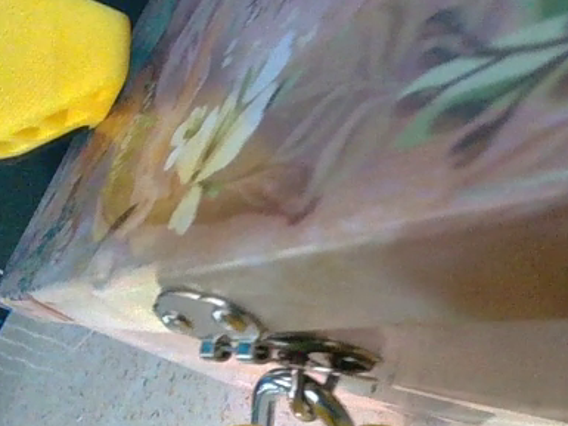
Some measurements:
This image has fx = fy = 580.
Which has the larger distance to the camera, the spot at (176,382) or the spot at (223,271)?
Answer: The spot at (176,382) is the farther one.
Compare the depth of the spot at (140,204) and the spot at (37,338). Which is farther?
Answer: The more distant is the spot at (37,338).
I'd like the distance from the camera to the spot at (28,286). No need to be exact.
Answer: I'd estimate 14 centimetres.
